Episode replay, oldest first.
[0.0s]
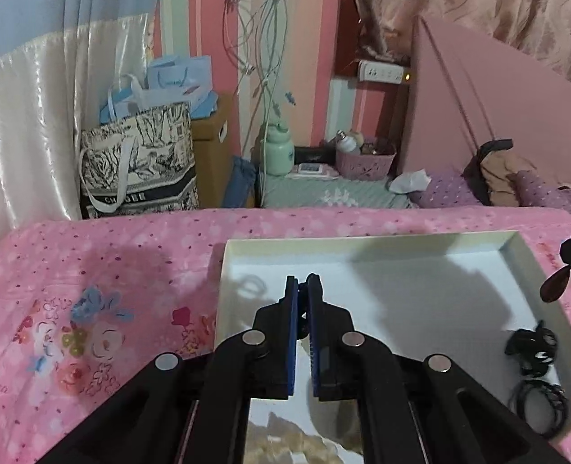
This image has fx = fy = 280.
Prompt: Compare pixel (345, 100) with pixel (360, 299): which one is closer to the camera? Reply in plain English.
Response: Looking at pixel (345, 100) and pixel (360, 299), what sits nearer the lens is pixel (360, 299).

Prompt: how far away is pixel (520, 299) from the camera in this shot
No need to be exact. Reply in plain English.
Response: From the viewpoint of this photo, pixel (520, 299) is 9 inches away.

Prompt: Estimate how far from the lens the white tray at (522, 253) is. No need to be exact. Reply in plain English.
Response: The white tray at (522, 253) sits 9 inches from the camera.

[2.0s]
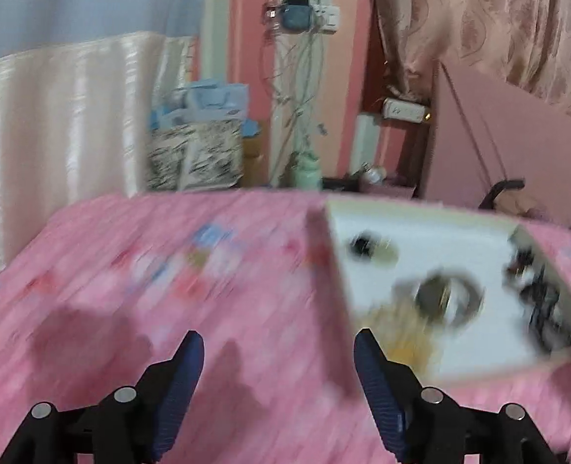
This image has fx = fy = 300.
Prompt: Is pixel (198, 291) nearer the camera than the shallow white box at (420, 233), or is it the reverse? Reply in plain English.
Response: Comparing pixel (198, 291) with the shallow white box at (420, 233), the nearer to the camera is pixel (198, 291).

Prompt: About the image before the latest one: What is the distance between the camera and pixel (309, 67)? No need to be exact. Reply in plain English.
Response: The distance between the lens and pixel (309, 67) is 29 inches.

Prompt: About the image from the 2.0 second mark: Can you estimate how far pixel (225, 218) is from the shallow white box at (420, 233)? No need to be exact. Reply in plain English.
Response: The estimated distance from pixel (225, 218) to the shallow white box at (420, 233) is 10 inches.

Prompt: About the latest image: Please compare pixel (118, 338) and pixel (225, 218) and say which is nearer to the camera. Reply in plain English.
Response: Of pixel (118, 338) and pixel (225, 218), the shallower in depth is pixel (118, 338).

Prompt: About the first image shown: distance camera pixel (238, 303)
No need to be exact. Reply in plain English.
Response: Pixel (238, 303) sits 9 inches from the camera.

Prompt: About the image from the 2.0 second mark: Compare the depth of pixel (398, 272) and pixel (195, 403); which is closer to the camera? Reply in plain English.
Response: The nearer to the camera, of pixel (398, 272) and pixel (195, 403), is pixel (195, 403).

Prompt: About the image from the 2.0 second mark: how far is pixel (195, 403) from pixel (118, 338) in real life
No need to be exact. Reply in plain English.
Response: distance from pixel (118, 338) to pixel (195, 403) is roughly 3 inches

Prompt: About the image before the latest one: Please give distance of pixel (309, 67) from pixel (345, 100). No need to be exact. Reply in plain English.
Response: From pixel (309, 67) to pixel (345, 100) it is 6 inches.

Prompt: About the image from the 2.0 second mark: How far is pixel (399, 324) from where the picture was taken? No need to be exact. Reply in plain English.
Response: The estimated depth of pixel (399, 324) from the camera is 8 inches.

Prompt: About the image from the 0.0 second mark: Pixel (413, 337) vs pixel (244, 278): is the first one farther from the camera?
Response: No

